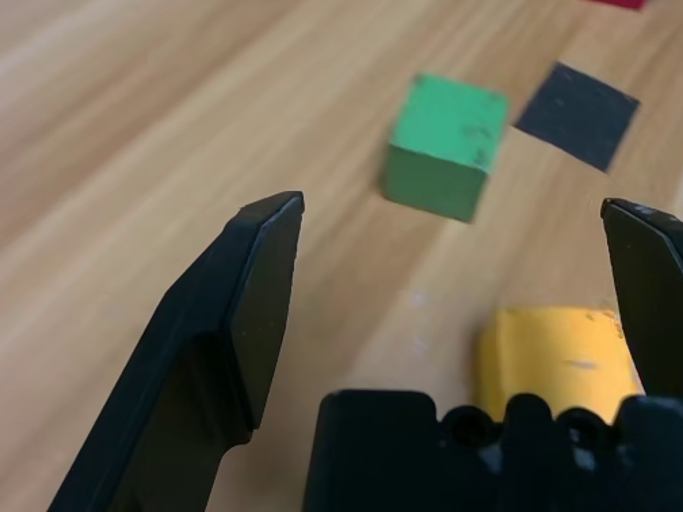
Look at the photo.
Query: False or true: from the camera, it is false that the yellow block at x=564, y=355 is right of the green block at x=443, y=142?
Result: False.
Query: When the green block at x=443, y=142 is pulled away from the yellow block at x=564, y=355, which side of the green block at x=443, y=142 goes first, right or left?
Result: Left.
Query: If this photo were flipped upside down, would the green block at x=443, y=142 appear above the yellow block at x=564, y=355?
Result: No.
